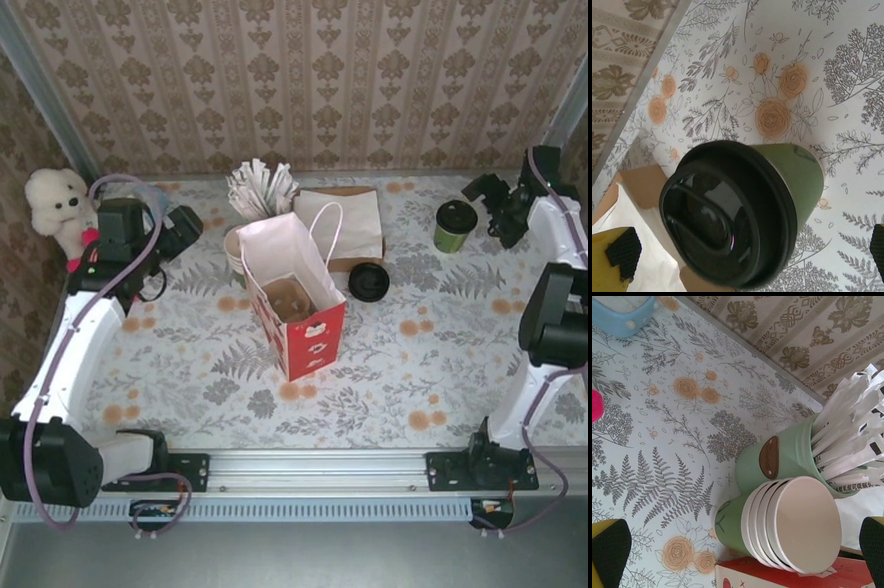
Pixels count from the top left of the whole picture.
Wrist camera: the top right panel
The sideways correction needed to align the end effector with the takeout coffee located at (739, 207) is 0.3 inches to the left.
Looking down the gripper's axis, the fingertips are behind the takeout coffee located at (739, 207) by 0.9 inches.
